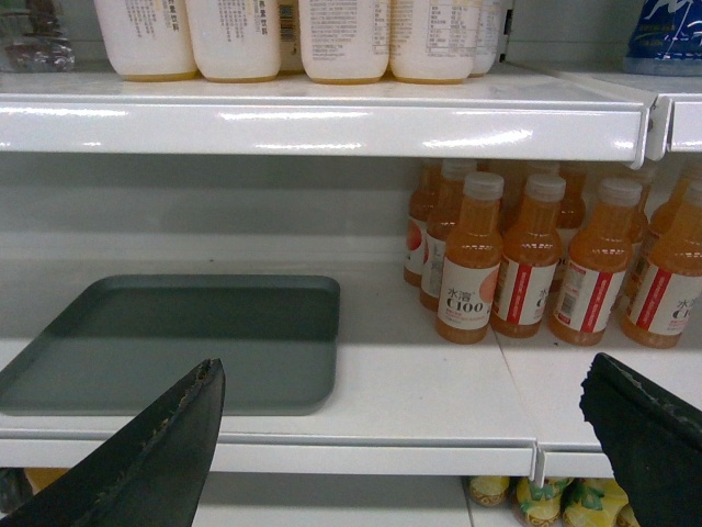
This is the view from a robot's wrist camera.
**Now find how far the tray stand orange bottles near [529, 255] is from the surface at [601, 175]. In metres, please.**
0.163 metres.

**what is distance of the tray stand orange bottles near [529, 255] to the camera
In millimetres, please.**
486 millimetres.

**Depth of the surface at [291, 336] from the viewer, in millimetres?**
521 millimetres.

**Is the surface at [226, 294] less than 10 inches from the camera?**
No.

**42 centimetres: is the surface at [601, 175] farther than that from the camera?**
Yes.

